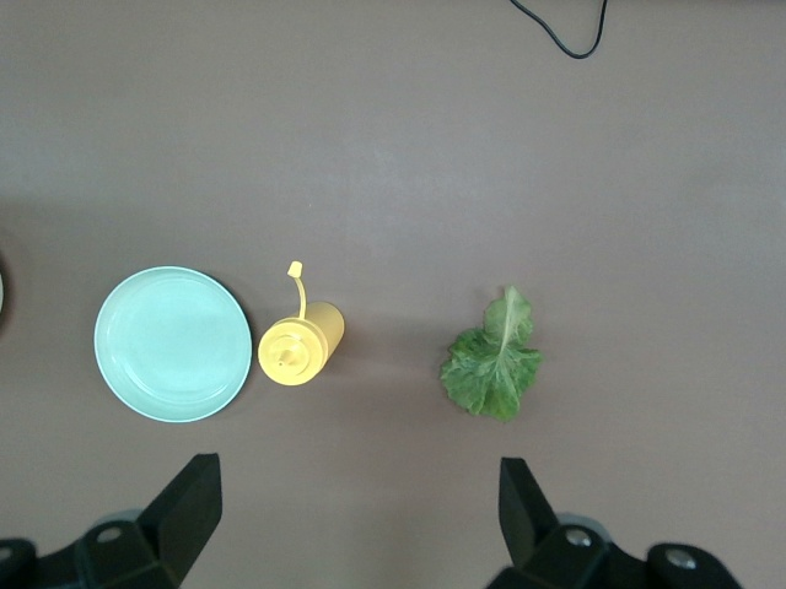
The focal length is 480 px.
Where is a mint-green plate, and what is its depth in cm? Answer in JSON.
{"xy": [173, 334], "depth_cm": 60.4}
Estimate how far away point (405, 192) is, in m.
0.591
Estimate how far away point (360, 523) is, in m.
0.637
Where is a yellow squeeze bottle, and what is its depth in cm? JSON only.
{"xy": [299, 344], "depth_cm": 43.9}
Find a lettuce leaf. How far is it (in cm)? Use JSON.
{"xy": [486, 373], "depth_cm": 59.5}
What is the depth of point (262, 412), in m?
0.623
